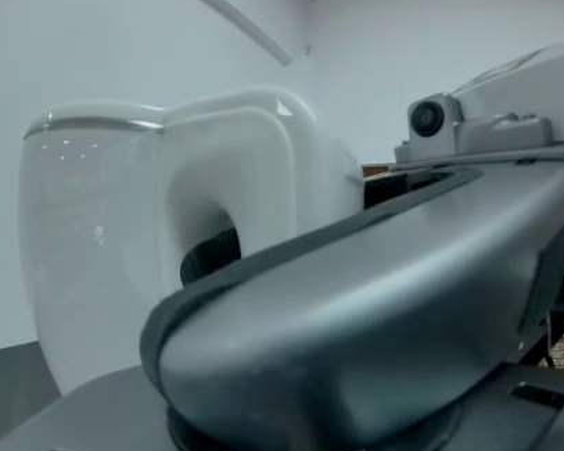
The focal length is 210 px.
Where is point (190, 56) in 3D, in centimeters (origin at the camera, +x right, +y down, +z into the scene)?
(-39.9, -70.6, 72.1)

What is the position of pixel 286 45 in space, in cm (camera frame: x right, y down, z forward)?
(-0.3, -115.6, 111.2)

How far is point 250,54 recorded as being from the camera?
966mm

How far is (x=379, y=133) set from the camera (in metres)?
1.06

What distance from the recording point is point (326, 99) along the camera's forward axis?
123.1cm

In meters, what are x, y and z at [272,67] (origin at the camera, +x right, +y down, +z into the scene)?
(-0.079, -0.955, 1.106)

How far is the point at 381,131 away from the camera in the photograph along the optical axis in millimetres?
1051

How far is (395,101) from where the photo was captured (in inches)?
38.97

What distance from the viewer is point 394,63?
0.96 metres

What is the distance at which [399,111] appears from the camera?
3.225 feet

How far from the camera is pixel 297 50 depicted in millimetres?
1203

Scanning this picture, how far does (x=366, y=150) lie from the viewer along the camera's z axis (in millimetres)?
1111
